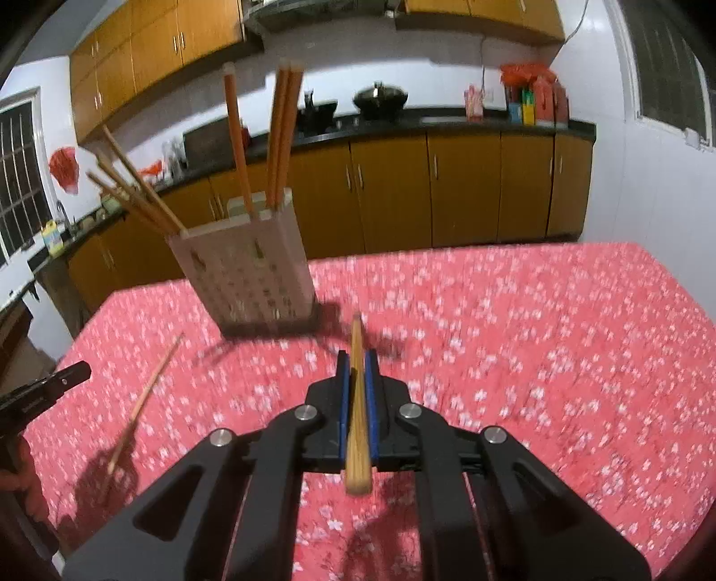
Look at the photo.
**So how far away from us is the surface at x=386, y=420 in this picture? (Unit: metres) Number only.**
0.079

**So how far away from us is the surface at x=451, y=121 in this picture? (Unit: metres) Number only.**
1.192

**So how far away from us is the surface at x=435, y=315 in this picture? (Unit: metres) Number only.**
0.298

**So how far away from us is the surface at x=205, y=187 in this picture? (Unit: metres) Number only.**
1.258

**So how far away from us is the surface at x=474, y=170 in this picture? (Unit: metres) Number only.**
1.255

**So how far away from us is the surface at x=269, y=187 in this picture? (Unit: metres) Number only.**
0.199

